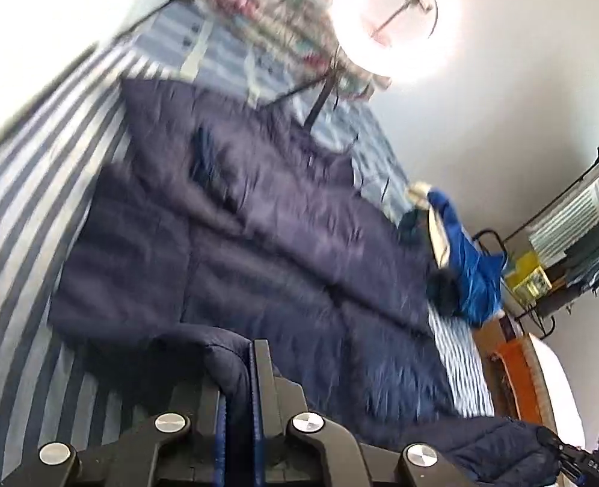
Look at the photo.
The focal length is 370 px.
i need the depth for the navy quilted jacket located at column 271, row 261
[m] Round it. 0.42 metres
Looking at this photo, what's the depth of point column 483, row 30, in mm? 1486 millimetres
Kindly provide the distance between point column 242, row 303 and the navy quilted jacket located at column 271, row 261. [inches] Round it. 3 inches
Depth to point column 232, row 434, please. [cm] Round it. 9 centimetres
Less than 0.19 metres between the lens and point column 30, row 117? No
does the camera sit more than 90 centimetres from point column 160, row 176 No
